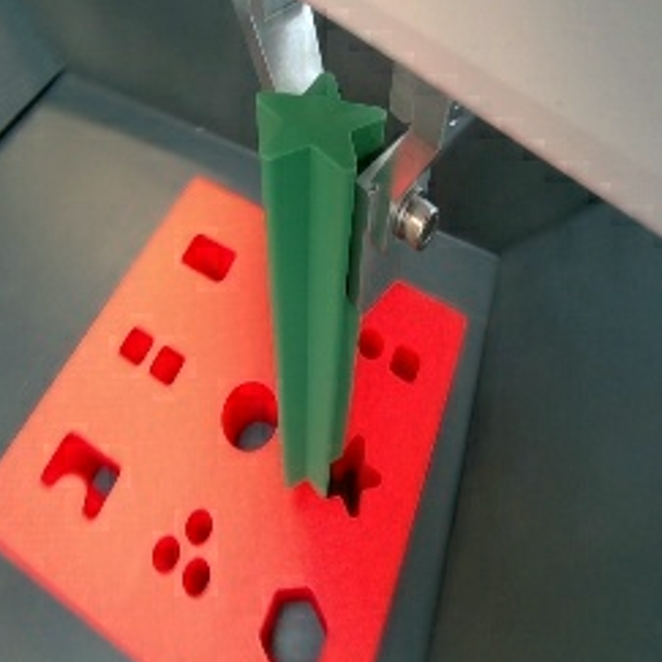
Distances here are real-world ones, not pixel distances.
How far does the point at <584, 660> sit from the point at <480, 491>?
roughly 9.3 cm
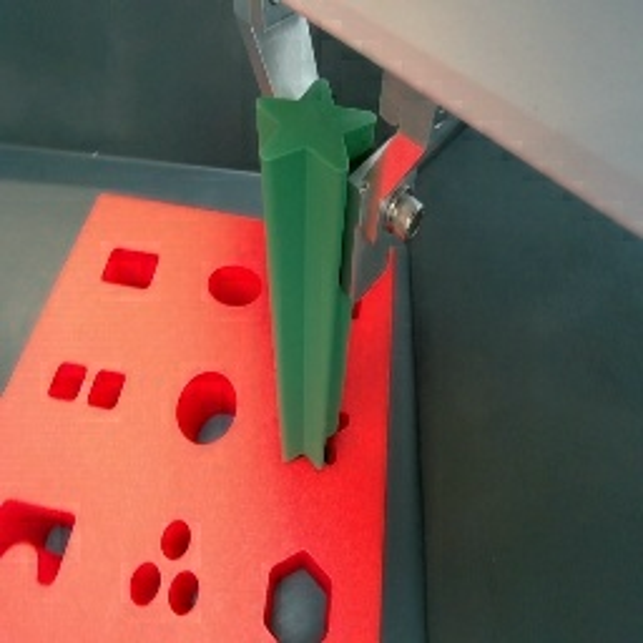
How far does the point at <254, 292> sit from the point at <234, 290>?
roughly 1.6 cm
